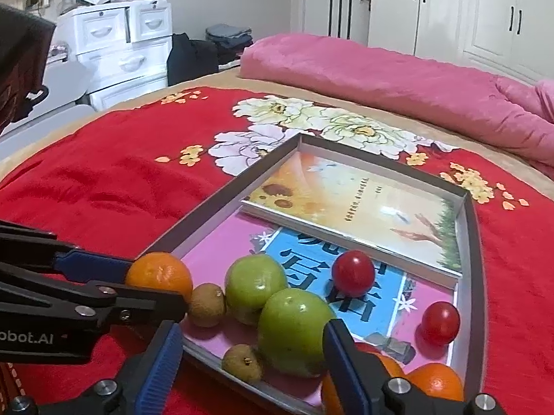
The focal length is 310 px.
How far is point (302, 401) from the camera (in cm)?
15.2
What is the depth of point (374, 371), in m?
0.081
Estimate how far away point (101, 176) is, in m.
0.326
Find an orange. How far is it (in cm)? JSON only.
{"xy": [164, 272], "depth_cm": 15.9}
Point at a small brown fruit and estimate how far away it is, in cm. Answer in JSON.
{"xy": [242, 363], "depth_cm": 14.9}
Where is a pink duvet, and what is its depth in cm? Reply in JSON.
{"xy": [482, 116], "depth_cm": 49.3}
